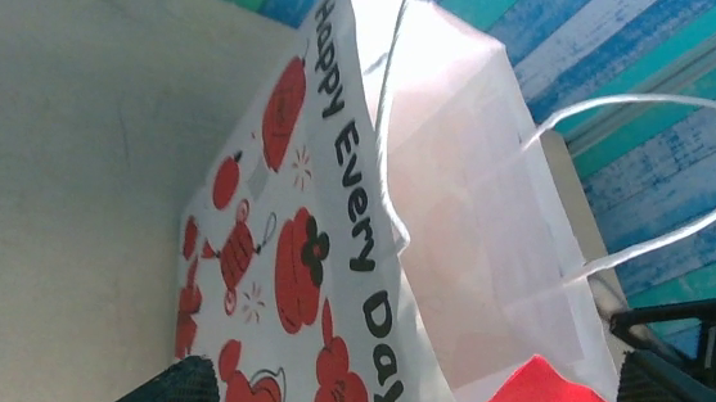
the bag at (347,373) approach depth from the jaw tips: 0.07m
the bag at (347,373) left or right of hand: left
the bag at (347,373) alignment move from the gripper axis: 0.03m to the left, 0.07m down
